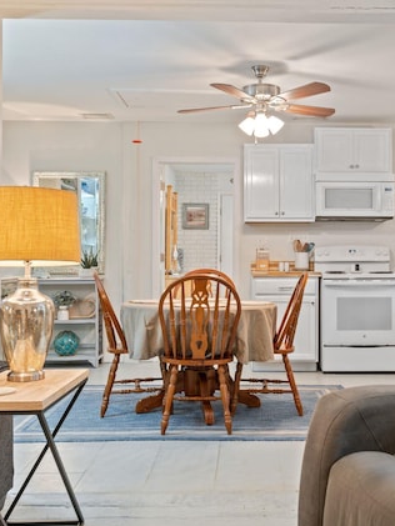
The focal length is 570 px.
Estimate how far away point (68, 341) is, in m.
5.504
